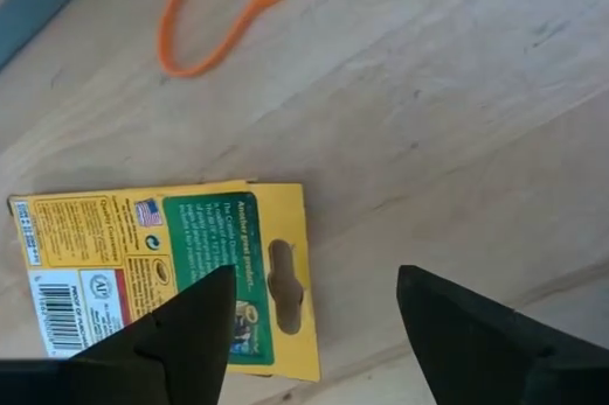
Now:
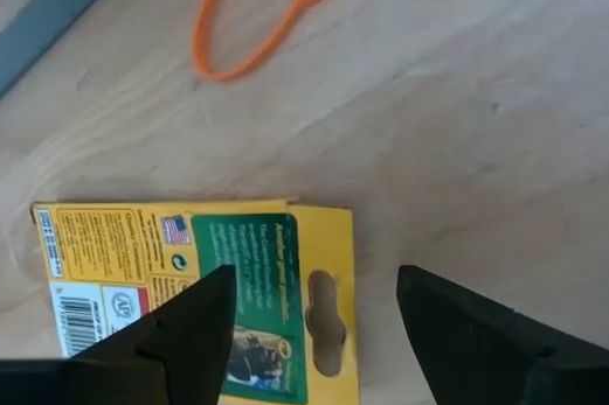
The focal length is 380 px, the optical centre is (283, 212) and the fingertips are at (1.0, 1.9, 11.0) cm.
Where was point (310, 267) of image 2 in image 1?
[270, 237]
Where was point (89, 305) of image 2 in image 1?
[68, 289]
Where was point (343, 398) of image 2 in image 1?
[304, 354]
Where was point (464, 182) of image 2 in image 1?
[397, 159]
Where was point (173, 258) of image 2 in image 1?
[147, 239]
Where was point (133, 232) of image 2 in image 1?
[109, 218]
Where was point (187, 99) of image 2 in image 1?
[155, 94]
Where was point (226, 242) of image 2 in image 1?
[194, 220]
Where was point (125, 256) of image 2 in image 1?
[101, 240]
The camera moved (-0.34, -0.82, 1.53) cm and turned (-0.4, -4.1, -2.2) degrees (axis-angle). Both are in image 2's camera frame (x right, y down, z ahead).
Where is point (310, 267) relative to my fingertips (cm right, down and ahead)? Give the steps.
Same point in image 1: (270, 237)
Lens distortion: small
Corrected for the turn = (270, 237) rotated by (0.4, 4.1, 2.2) degrees = (296, 234)
Parallax in y = 234 − 267 = -33 px
Pixels from centre = 234 − 212 = 22 px
Depth = (focal length × move down − pixels from centre × move ahead) / parallax = (380 × (-0.82) − 22 × 1.53) / (-33) = (-311.6 − 33.66) / (-33) = -345.26 / (-33) = 10.5 cm
Right of the camera = (x − centre x) × depth / focal length = (310 − 283) × 10.5 / 380 = 0.7 cm
Down from the camera = (y − centre y) × depth / focal length = (267 − 212) × 10.5 / 380 = 1.5 cm
Offset = (right, down, depth) − fingertips = (0.7, 1.5, 10.5) − (1.0, 1.9, 11.0) = (-0.3, -0.4, -0.5) cm
Would the fingertips close on that exact spot? yes
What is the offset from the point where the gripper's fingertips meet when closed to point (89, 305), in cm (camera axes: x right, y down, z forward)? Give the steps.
Same point in image 1: (68, 289)
Lens distortion: small
Corrected for the turn = (68, 289) rotated by (0.4, 4.1, 2.2) degrees = (100, 276)
Parallax in y = 276 − 305 = -29 px
Pixels from centre = 276 − 212 = 64 px
Depth = (focal length × move down − pixels from centre × move ahead) / parallax = (380 × (-0.82) − 64 × 1.53) / (-29) = (-311.6 − 97.92) / (-29) = -409.52 / (-29) = 14.1 cm
Right of the camera = (x − centre x) × depth / focal length = (89 − 283) × 14.1 / 380 = -7.2 cm
Down from the camera = (y − centre y) × depth / focal length = (305 − 212) × 14.1 / 380 = 3.5 cm
Offset = (right, down, depth) − fingertips = (-7.2, 3.5, 14.1) − (1.0, 1.9, 11.0) = (-8.2, 1.6, 3.1) cm
Would the fingertips close on that exact spot? no
